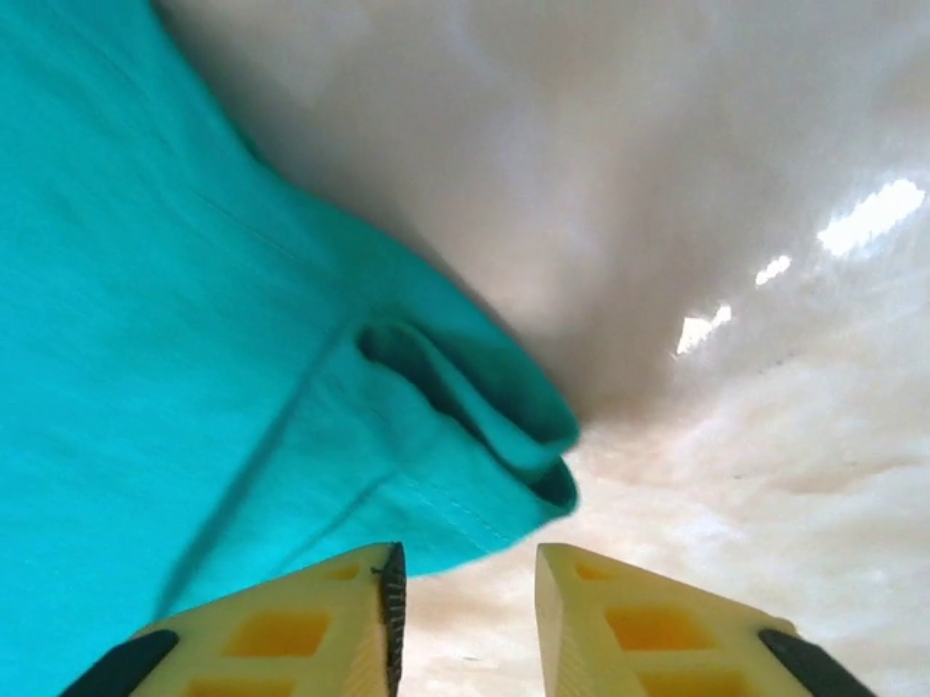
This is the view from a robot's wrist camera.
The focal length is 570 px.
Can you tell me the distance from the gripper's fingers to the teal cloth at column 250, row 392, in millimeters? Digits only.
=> 55
